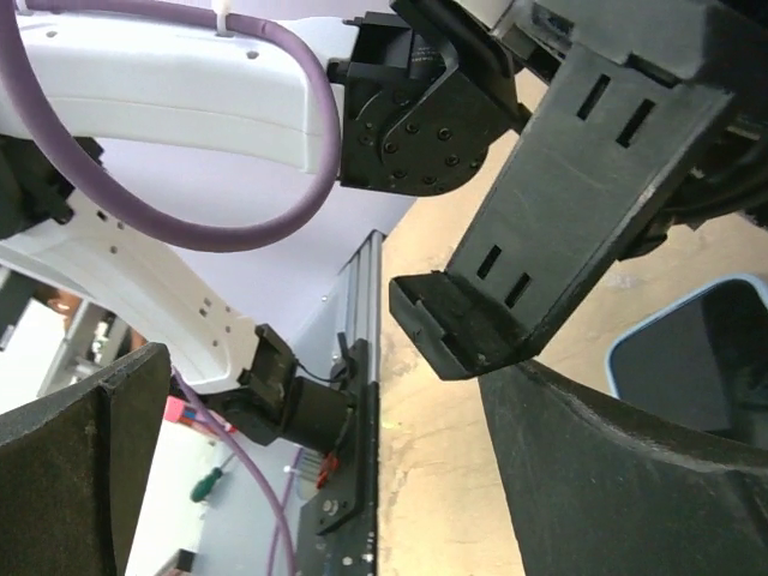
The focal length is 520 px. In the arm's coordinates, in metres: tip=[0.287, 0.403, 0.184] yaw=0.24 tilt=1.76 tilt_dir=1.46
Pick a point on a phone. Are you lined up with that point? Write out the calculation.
Phone: pixel (717, 365)
Where the gripper would land if lowered straight down: (736, 541)
Gap right in the picture ≈ 0.043 m, ignoring height (the point only appears left of the landing spot because of the viewpoint)
Gap up in the picture ≈ 0.049 m
Picture right, in the arm's axes = (cos(yaw), sin(yaw)) = (cos(0.24), sin(0.24)) = (0.971, 0.238)
Picture up, in the arm's axes = (-sin(yaw), cos(yaw)) = (-0.238, 0.971)
Move = gap right * picture right + gap up * picture up = 0.043 * (0.971, 0.238) + 0.049 * (-0.238, 0.971) = (0.030, 0.058) m
Target = tip + move = (0.287, 0.403) + (0.030, 0.058) = (0.317, 0.461) m
Length of the move = sqrt(0.030^2 + 0.058^2) = 0.065 m
Lined up (within 0.02 m)? 0.065 >= 0.02, so no
